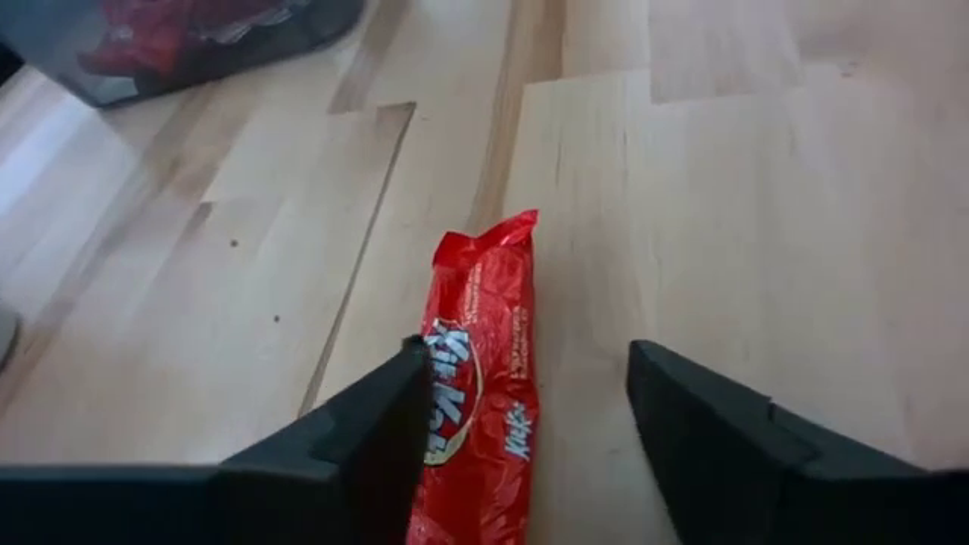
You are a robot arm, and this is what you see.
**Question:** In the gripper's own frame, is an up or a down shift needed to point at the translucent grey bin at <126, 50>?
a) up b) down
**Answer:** a) up

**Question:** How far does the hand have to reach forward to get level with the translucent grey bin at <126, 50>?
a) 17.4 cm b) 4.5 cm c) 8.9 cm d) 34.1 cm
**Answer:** a) 17.4 cm

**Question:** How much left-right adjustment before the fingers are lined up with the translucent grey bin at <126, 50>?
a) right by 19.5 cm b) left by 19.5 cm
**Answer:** b) left by 19.5 cm

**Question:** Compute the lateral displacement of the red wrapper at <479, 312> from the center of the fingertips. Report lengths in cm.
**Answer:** left by 1.2 cm

